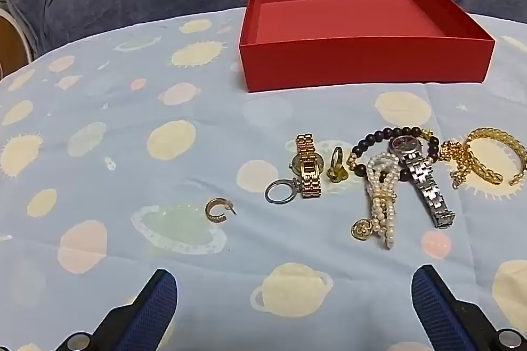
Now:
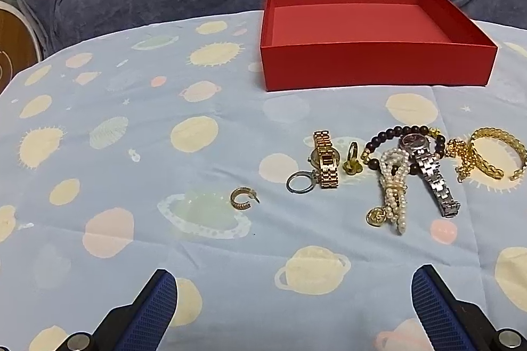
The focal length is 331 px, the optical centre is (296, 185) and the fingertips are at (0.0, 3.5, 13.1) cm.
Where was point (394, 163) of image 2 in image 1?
[382, 169]
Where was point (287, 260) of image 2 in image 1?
[264, 278]
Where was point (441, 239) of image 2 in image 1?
[433, 253]
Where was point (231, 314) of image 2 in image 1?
[205, 337]
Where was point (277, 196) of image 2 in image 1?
[255, 208]
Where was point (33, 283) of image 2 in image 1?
[11, 298]
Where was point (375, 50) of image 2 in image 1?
[363, 45]
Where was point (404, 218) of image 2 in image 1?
[392, 232]
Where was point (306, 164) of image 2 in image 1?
[287, 172]
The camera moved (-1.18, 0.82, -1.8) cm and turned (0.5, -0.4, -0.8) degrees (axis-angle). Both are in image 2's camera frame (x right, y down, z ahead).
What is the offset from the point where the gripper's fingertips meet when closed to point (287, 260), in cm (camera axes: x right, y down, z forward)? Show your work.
In image 1: (264, 278)
Lens distortion: small
Without the rotation = (264, 278) rotated by (-0.5, 0.4, 0.8) degrees = (265, 281)
Parallax in x = 265 - 287 = -22 px
Pixels from centre = 265 - 296 = -31 px
Depth = (focal length * move right - pixels from centre * move ahead) / parallax = (331 * (-1.18) - (-31) * (-1.8)) / (-22) = (-390.58 - 55.8) / (-22) = -446.38 / (-22) = 20.3 cm
Right of the camera = (x - centre x) * depth / focal length = (287 - 296) * 20.3 / 331 = -0.6 cm
Down from the camera = (y - centre y) * depth / focal length = (260 - 185) * 20.3 / 331 = 4.6 cm
From the fingertips = (right, down, depth) - fingertips = (-0.6, 4.6, 20.3) - (0.0, 3.5, 13.1) = (-0.6, 1.1, 7.2) cm
Between the fingers? no
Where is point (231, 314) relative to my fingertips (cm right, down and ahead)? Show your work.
In image 1: (205, 337)
Lens distortion: too large to triangulate
Depth by eye ≈ 17.8 cm
Right of the camera ≈ -3.8 cm
Down from the camera ≈ 7.4 cm
From the fingertips = (right, down, depth) - fingertips = (-3.8, 7.4, 17.8) - (0.0, 3.5, 13.1) = (-3.8, 3.9, 4.7) cm
Between the fingers? no
